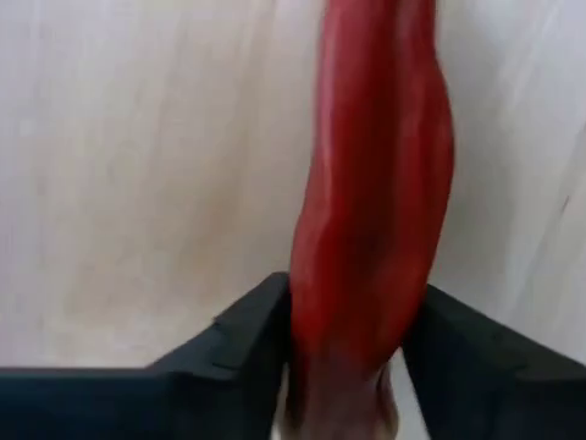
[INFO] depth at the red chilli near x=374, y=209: 7.6cm.
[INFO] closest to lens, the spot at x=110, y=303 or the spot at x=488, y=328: The spot at x=488, y=328.
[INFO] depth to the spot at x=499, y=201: 11.4cm.
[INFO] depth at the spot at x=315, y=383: 8.8cm.
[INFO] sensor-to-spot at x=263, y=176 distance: 10.6cm.
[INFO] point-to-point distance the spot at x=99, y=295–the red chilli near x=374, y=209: 7.9cm.
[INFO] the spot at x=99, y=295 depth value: 10.9cm.
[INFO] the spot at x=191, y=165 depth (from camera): 10.3cm.
